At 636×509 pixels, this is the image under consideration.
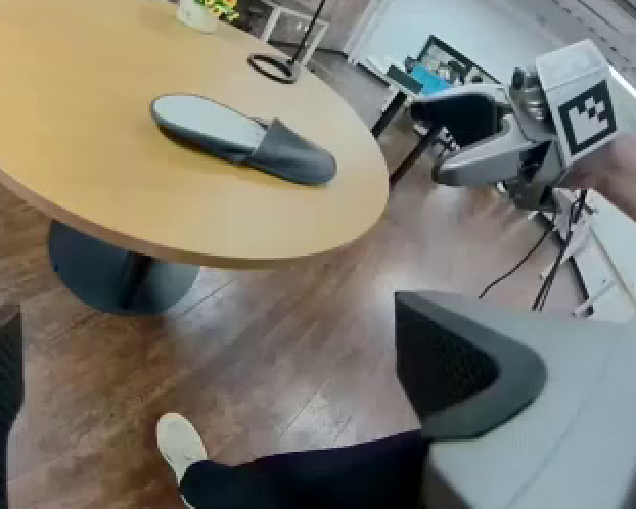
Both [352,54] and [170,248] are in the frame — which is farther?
[352,54]

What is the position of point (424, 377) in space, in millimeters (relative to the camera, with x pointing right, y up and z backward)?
(42, -48, -129)

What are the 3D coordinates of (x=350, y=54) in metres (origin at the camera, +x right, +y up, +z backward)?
(0.967, 4.161, -5.916)

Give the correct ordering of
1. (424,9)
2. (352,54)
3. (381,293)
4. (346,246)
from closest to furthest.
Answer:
1. (346,246)
2. (381,293)
3. (424,9)
4. (352,54)

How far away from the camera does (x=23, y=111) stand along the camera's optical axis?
0.731ft

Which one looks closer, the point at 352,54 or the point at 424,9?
the point at 424,9

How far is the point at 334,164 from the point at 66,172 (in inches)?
16.04

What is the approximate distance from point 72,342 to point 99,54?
81.9cm

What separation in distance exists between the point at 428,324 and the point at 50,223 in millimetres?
1207

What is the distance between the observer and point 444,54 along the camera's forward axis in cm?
541.6

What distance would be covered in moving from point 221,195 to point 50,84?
11.76 inches

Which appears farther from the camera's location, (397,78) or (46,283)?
(397,78)

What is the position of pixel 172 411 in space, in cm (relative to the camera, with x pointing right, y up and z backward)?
(-38.6, -49.4, -85.8)

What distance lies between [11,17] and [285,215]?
2.095ft

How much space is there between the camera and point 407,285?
201.3cm

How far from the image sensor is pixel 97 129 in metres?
0.29

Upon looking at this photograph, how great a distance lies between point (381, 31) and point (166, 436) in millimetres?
7214

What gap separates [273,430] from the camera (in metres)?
1.04

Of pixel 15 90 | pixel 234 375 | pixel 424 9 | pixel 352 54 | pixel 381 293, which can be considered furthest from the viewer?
pixel 352 54

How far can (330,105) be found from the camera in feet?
2.69

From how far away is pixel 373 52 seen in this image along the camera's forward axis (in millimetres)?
5878

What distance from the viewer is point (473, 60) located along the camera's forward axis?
17.242 ft

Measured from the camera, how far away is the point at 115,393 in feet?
2.53
